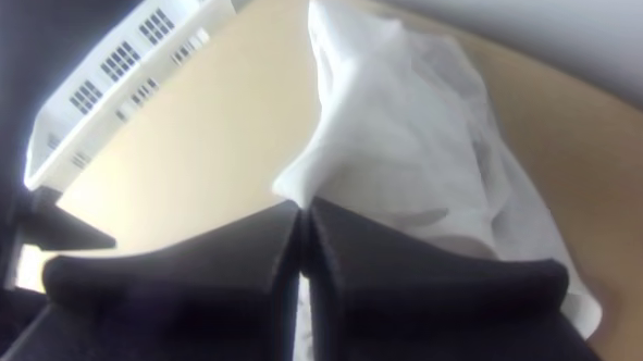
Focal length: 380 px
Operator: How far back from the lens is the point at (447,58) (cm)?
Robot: 35.8
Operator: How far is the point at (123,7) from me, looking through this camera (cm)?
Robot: 120.1
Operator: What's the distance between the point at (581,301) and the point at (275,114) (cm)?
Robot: 38.7
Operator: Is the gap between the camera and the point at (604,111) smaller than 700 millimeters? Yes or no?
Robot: Yes
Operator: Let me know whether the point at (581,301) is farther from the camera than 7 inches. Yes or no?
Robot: Yes
